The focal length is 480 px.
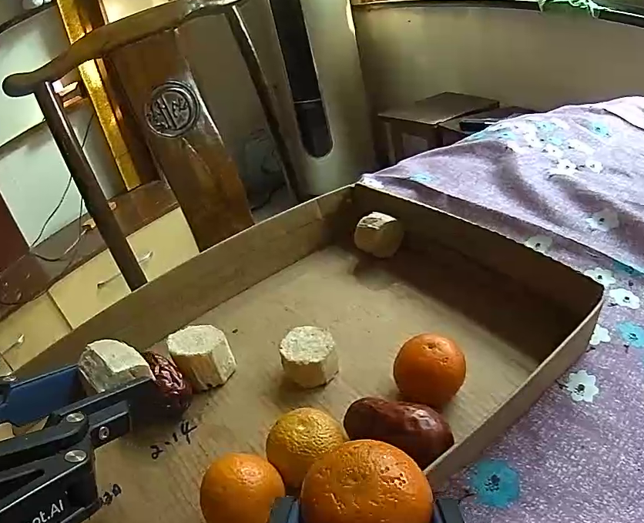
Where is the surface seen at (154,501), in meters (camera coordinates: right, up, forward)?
(-0.082, -0.107, 0.191)

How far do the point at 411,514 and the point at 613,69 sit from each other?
1474 mm

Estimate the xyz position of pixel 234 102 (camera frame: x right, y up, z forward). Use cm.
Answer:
(-37.9, 70.9, 196.6)

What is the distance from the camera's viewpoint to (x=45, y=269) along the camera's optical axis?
5.223 ft

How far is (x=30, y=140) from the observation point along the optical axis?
66.38 inches

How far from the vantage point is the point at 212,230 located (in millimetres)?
855

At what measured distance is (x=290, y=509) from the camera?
0.320 feet

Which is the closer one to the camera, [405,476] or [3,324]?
[405,476]

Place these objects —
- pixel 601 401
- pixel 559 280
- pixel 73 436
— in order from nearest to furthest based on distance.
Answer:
1. pixel 73 436
2. pixel 601 401
3. pixel 559 280

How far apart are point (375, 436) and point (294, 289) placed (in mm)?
149

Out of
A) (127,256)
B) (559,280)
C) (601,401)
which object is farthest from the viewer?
(127,256)

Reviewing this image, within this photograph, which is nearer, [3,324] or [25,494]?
[25,494]

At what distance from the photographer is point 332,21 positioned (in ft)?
5.736

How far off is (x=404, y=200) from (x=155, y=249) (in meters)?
1.548

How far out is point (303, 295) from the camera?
1.004 feet

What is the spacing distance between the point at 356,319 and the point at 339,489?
178 mm

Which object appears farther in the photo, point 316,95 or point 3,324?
point 316,95

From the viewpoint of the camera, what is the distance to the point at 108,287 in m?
1.638

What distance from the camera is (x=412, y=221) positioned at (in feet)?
1.032

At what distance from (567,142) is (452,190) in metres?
0.188

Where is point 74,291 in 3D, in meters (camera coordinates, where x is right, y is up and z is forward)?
(-0.898, -0.059, 1.560)

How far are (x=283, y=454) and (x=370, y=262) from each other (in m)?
0.175

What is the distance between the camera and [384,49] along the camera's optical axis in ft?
6.254
